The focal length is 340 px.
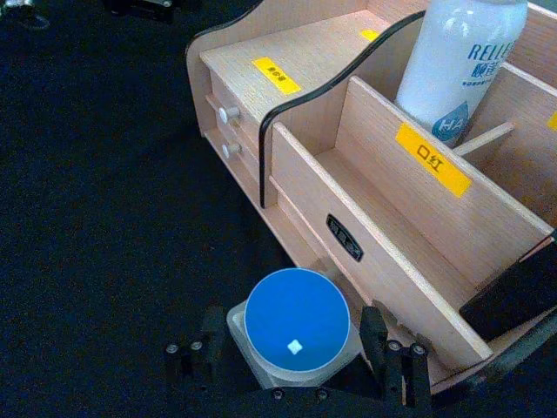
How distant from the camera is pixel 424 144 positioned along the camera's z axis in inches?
7.19

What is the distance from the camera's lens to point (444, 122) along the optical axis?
186mm

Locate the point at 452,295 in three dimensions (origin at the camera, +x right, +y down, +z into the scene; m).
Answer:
(0.096, 0.047, 0.188)

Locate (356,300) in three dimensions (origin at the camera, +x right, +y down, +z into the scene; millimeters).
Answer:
(47, 55, 205)

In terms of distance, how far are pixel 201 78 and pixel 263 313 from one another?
0.661 feet

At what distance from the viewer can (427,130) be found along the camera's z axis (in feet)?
0.629

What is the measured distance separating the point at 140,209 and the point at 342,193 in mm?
174

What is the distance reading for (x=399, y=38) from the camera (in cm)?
21.5

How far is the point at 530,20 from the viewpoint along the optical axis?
21.4 cm

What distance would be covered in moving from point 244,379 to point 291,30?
0.896ft

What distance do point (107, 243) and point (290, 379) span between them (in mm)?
169

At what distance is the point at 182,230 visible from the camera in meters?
0.263

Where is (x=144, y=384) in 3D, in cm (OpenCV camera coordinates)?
(-7.8, 10.3, 19.9)

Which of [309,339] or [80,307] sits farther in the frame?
[80,307]

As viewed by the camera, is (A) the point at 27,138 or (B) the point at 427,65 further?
(A) the point at 27,138

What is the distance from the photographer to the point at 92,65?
38.9 cm

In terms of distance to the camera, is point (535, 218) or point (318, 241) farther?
point (318, 241)

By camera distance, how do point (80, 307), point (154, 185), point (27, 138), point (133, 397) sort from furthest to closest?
point (27, 138)
point (154, 185)
point (80, 307)
point (133, 397)

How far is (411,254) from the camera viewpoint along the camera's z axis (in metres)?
0.203

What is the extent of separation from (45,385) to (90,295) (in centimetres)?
5.5

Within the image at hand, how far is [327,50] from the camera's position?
276 millimetres

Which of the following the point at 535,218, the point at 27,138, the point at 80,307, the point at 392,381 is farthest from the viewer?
the point at 27,138

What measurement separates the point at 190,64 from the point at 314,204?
0.161m
